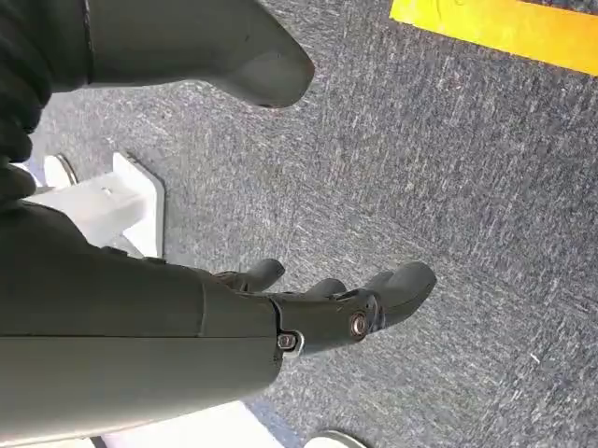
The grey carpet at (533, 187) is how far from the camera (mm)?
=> 539 mm.
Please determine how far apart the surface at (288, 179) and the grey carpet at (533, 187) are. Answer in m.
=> 0.482 m.
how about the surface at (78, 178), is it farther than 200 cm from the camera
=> No.
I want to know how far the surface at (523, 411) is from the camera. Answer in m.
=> 0.635 m.
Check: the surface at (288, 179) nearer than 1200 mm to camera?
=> Yes.
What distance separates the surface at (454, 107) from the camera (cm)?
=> 58.3 cm.
